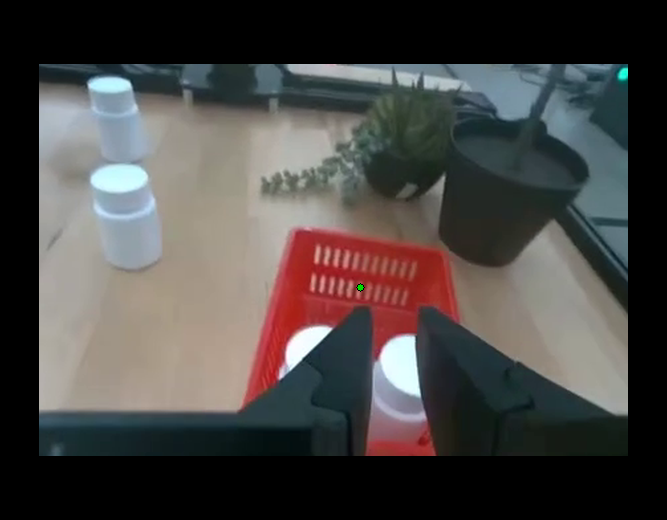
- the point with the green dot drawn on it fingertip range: 8.6 inches
